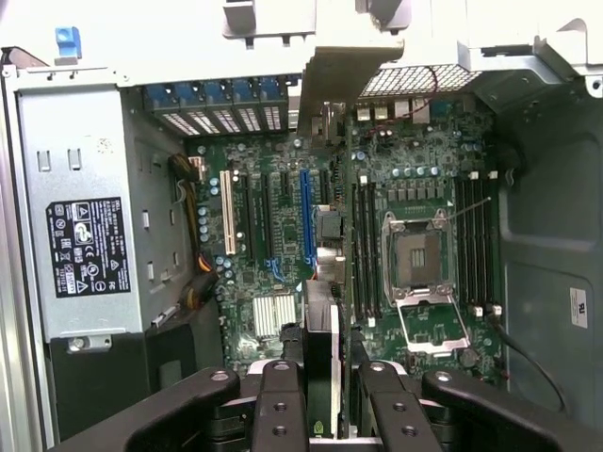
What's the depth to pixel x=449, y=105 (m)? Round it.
0.39 metres.

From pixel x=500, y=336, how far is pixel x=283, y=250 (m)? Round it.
Straight line: 0.24 metres.

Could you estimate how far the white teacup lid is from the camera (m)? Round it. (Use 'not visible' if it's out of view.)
not visible

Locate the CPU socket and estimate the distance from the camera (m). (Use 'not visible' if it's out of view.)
x=415, y=260, 0.40 metres

